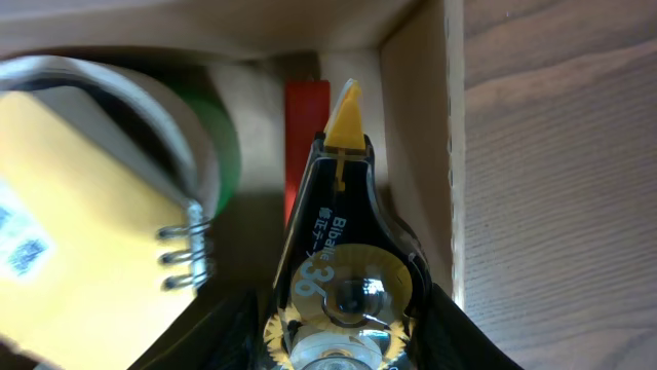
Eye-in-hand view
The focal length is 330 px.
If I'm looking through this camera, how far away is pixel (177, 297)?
4.2 in

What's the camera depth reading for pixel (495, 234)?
8.2 in

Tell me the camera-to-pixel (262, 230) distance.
7.9 in

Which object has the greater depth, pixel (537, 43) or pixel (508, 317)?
pixel (508, 317)

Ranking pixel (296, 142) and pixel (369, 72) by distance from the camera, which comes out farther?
pixel (369, 72)

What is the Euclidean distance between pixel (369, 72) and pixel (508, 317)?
7.3 in

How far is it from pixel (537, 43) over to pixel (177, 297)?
8.3 in

